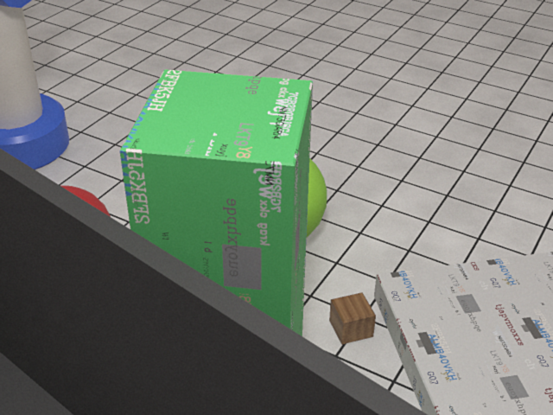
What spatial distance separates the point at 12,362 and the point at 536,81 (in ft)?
1.85

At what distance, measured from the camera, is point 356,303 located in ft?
1.63

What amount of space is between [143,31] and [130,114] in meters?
0.18

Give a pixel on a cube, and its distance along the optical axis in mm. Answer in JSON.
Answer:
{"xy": [352, 318], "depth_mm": 487}

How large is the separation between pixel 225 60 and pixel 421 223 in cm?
31.8

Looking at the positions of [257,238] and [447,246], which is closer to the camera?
[257,238]

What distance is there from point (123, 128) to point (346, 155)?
204 mm

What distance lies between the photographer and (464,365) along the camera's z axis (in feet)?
1.50

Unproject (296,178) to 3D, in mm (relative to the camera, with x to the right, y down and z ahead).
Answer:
(8, -12, 311)

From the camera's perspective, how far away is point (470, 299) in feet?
1.65

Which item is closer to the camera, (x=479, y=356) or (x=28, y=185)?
(x=28, y=185)

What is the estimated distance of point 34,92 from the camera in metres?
0.64

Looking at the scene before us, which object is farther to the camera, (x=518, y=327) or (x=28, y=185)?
(x=518, y=327)

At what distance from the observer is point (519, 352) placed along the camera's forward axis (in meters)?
0.47

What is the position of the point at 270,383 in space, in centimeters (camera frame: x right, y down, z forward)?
(-0.2, 6.4, 28.5)

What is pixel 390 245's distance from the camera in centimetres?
57.7

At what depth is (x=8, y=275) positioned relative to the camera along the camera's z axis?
1.355ft

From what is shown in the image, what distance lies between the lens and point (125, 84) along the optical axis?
76.9cm
